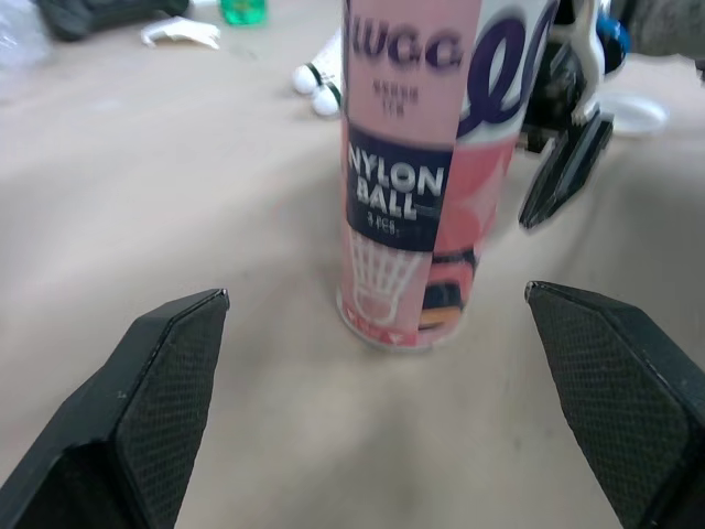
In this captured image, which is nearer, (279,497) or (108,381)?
(108,381)

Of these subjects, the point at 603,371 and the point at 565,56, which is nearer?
the point at 603,371

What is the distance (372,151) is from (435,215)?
29 millimetres

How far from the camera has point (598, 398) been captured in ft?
0.246

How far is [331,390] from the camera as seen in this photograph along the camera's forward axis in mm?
169

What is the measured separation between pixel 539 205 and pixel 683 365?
0.479 feet

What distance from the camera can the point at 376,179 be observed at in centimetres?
13.8

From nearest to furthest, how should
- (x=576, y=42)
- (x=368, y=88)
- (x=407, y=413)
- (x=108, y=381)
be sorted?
(x=108, y=381), (x=368, y=88), (x=407, y=413), (x=576, y=42)

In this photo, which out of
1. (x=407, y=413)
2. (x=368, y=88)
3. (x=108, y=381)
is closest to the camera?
(x=108, y=381)

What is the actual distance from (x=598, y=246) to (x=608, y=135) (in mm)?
63

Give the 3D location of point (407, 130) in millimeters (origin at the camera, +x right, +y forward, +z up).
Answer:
(16, 124, 38)

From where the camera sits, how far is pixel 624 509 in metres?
0.068

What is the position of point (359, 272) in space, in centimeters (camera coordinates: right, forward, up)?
(0.3, 16.7, -0.3)

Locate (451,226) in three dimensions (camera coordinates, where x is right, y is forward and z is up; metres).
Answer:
(0.033, 0.145, 0.013)

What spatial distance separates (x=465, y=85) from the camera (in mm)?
115

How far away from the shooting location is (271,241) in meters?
0.237

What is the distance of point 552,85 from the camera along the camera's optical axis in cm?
22.6

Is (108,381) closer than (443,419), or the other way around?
(108,381)

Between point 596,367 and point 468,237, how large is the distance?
0.080m

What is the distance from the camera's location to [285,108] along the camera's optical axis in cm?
37.7

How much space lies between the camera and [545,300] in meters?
0.096

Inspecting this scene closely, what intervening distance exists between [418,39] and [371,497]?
5.35 inches
